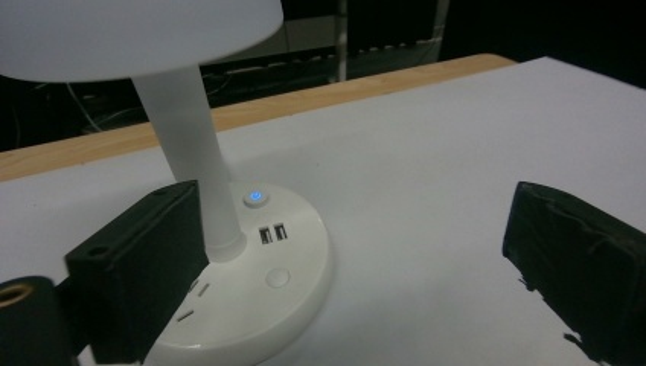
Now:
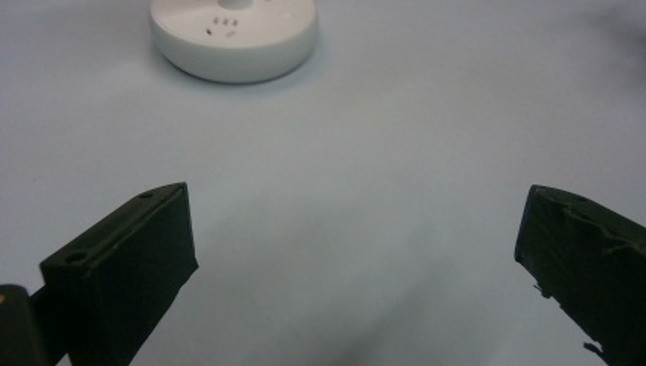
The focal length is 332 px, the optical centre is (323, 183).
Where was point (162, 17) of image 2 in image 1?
hidden
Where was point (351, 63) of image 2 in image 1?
[370, 342]
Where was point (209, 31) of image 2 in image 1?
hidden
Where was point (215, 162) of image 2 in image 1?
out of view
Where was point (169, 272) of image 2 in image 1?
on the gripper
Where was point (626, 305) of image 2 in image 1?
on the gripper
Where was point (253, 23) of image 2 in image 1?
[228, 291]
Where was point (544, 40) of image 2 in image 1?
out of view
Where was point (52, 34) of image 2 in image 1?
[54, 241]
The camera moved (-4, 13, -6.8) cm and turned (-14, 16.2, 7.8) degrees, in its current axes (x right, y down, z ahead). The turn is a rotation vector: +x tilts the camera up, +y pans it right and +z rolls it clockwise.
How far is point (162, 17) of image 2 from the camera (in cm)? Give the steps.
Same point in image 1: hidden, so can't triangulate
Estimated depth ≈ 21.3 cm
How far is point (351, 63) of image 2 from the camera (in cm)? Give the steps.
Same point in image 1: (370, 342)
Lens distortion: small
Corrected for the turn = (370, 342) rotated by (14, -16.2, -7.8) degrees = (290, 249)
Parallax in y = 249 - 63 = 186 px
Pixels from centre = 249 - 183 = 66 px
Depth = (focal length × move down - pixels from centre × move ahead) / parallax = (332 × 13 - 66 × (-6.8)) / 186 = (4316 - (-448.8)) / 186 = 4764.8 / 186 = 25.6 cm
